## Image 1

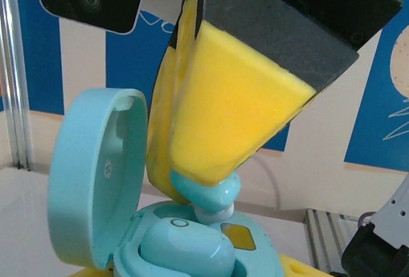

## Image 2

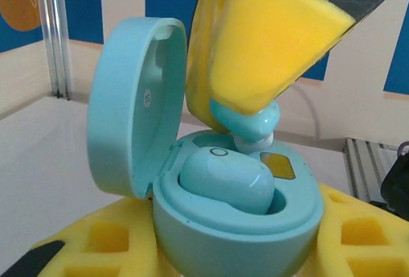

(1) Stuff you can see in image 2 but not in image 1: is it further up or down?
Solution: Down.
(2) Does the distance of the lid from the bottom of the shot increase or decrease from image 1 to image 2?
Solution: Increase.
